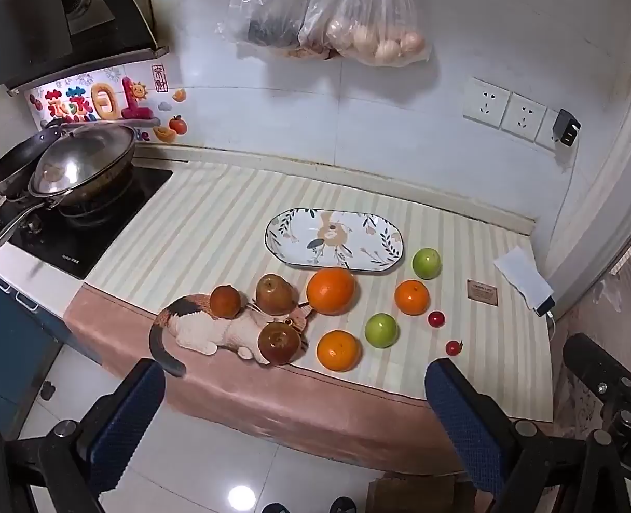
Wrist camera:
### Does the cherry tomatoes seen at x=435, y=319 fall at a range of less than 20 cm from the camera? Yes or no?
no

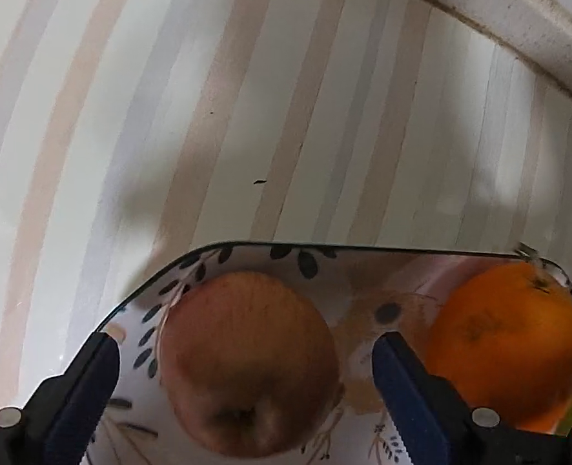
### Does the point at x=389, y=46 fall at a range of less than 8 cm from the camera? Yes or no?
no

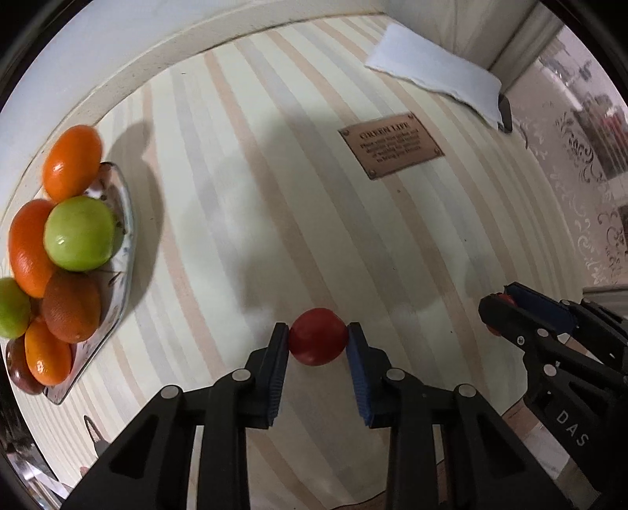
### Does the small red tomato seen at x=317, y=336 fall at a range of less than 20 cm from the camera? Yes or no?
yes

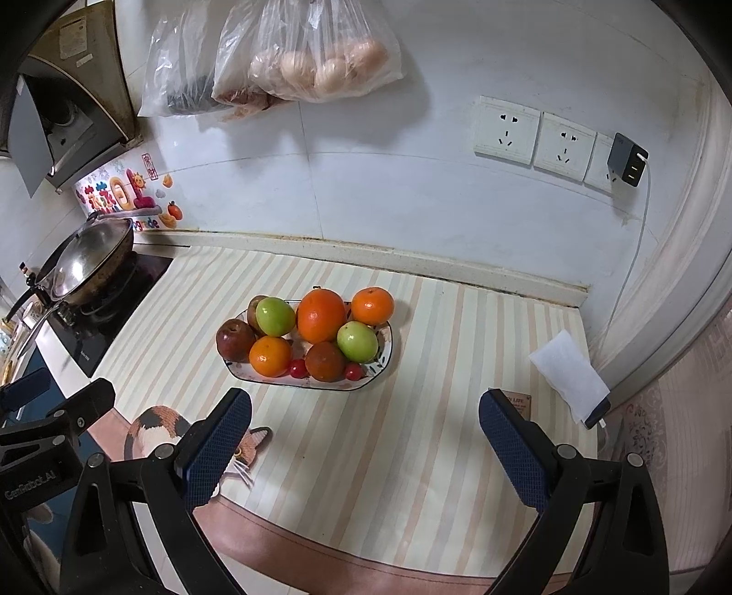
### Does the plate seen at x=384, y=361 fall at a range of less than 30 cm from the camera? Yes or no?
no

